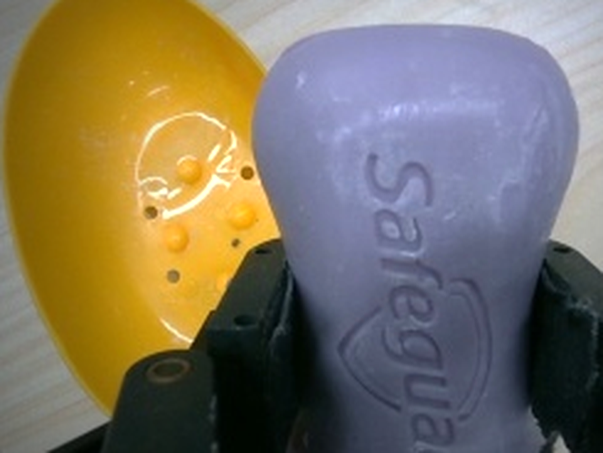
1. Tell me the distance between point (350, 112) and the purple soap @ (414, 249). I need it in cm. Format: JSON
{"answer_cm": 2.0}
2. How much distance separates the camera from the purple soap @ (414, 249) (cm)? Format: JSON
{"answer_cm": 7.2}
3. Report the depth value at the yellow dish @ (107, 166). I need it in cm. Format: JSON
{"answer_cm": 16.2}
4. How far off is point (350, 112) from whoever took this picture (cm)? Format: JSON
{"answer_cm": 7.0}
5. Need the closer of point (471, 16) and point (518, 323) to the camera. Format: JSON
{"answer": "point (518, 323)"}
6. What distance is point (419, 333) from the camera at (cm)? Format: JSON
{"answer_cm": 7.5}
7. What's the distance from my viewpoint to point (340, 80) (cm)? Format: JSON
{"answer_cm": 7.2}
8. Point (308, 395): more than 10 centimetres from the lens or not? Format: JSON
{"answer": false}
